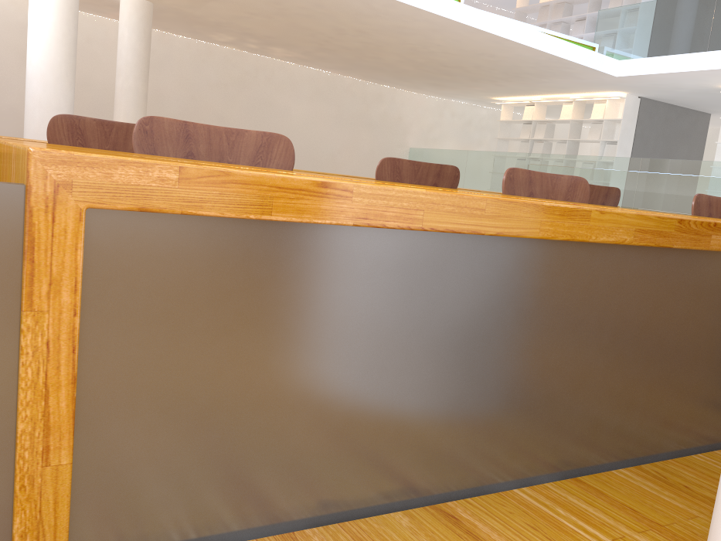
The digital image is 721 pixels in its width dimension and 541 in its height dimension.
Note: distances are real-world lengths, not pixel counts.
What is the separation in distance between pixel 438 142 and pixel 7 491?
13928 mm

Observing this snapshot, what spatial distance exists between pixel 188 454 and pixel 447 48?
9.55m

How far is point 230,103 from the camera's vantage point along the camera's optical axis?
11.8m

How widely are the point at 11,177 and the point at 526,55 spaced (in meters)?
9.26

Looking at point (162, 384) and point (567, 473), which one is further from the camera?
point (567, 473)

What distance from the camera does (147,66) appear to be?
9.39 meters

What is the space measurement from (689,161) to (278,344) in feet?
29.6

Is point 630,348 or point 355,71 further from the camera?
point 355,71

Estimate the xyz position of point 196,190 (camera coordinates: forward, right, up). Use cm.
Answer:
(67, -16, 8)

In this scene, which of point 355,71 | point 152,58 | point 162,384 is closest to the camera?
point 162,384

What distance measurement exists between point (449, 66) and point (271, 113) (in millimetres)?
3342

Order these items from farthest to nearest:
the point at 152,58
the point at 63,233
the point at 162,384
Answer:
the point at 152,58, the point at 162,384, the point at 63,233

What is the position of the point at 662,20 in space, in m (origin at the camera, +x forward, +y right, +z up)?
(8.97, 3.94, 3.26)

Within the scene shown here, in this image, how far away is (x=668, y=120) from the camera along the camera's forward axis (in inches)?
446

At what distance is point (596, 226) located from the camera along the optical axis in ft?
3.19

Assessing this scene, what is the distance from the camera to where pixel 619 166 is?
948 cm

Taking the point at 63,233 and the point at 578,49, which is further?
the point at 578,49

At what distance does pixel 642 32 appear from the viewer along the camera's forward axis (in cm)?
923

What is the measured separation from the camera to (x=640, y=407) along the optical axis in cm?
112

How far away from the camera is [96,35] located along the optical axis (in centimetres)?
1054

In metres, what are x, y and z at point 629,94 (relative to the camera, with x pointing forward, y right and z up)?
(10.78, 4.22, 2.76)

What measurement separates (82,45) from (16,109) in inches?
54.3

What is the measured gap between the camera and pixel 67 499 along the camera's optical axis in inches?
26.0
